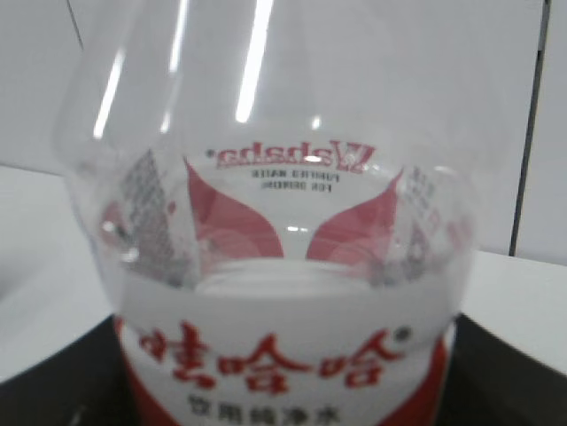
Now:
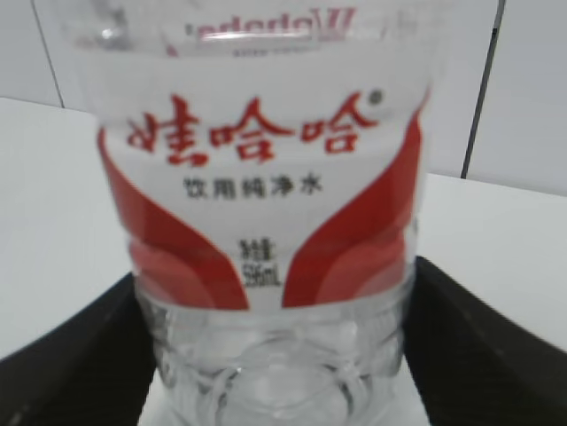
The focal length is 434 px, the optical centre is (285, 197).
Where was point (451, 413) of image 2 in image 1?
on the gripper
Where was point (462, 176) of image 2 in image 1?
[510, 253]
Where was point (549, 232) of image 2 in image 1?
out of view
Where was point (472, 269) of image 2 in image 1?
hidden
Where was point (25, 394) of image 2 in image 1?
on the gripper
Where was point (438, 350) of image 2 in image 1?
on the gripper
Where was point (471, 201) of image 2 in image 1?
[520, 284]
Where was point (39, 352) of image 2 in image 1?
on the gripper
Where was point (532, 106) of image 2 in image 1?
out of view
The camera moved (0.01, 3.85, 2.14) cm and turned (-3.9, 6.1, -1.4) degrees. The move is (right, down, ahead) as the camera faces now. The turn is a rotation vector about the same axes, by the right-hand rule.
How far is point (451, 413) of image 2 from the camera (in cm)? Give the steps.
Match in image 1: it moves with the camera, so can't triangulate
Estimated depth ≈ 8.8 cm
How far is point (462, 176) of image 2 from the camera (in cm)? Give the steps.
Match in image 1: (510, 253)
Lens distortion: small
Without the rotation = (510, 253) rotated by (3.9, -6.1, 1.4) degrees = (452, 226)
Shift in y = 226 - 176 = 50 px
Pixels from centre = 226 - 197 = 29 px
Depth = (focal length · move down - pixels from centre · move ahead) / shift = (434 · 3.85 - 29 · 2.14) / 50 = (1670.9 - 62.06) / 50 = 1608.84 / 50 = 32.2 cm
